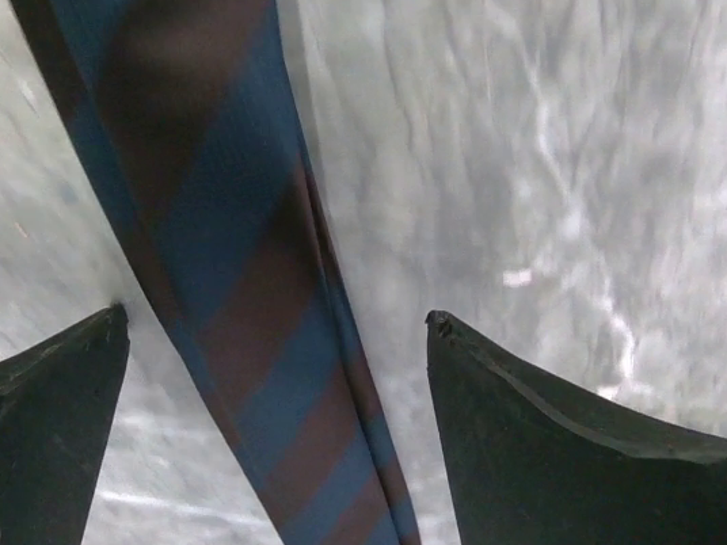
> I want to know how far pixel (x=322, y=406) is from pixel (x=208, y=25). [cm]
Looks like 12.0 centimetres.
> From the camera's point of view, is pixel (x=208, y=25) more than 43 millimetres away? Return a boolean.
True
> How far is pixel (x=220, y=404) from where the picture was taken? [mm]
Approximately 174 millimetres.
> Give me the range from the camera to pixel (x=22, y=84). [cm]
10.3 centimetres.
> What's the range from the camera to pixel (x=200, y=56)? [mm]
I'd say 106 millimetres.
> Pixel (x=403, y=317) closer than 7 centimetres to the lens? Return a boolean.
False
